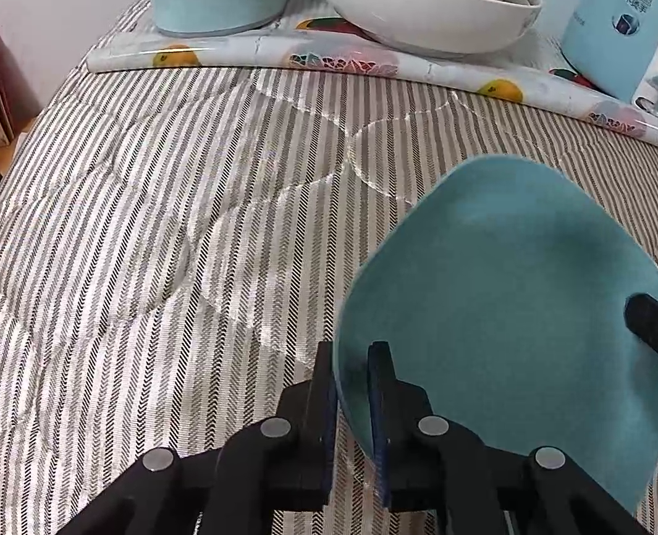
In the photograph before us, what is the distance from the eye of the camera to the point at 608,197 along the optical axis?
22.0 centimetres

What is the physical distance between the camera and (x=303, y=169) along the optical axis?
207mm

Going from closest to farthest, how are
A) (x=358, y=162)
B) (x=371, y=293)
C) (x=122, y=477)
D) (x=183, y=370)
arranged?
(x=122, y=477)
(x=371, y=293)
(x=183, y=370)
(x=358, y=162)

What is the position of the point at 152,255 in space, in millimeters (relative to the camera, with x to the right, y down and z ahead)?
(-89, -6, 178)

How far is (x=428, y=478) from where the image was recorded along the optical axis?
6.9cm

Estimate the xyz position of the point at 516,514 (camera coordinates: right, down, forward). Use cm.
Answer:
(4.0, 5.5, 6.3)

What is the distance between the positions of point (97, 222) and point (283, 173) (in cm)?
11.0

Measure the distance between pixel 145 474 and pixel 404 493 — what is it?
0.053 m

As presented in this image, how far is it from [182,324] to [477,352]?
0.129 m

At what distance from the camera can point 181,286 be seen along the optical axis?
0.565ft

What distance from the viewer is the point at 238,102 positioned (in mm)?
229

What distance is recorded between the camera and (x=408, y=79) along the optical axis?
0.805ft

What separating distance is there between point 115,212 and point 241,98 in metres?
0.111

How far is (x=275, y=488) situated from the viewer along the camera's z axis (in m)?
0.067

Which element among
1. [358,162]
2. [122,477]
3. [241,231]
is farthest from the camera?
[358,162]

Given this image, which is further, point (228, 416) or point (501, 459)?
point (228, 416)

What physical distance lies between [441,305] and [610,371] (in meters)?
0.093

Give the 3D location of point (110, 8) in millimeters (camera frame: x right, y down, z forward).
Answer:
(-281, -318, 334)

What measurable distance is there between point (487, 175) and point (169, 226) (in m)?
0.157

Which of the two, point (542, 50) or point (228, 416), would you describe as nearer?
point (228, 416)

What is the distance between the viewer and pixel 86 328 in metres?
0.158

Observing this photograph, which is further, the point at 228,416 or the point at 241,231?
the point at 241,231

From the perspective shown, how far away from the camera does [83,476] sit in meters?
0.126
